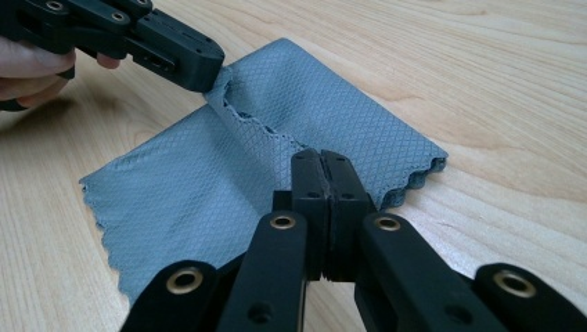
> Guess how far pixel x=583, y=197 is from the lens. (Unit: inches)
About 4.8 in.
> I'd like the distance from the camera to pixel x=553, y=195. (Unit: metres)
About 0.123 m.
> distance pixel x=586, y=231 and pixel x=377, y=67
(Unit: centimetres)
About 12.8 cm.
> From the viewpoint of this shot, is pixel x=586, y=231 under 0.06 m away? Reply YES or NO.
NO.
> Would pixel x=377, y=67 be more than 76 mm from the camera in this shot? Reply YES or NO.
YES.
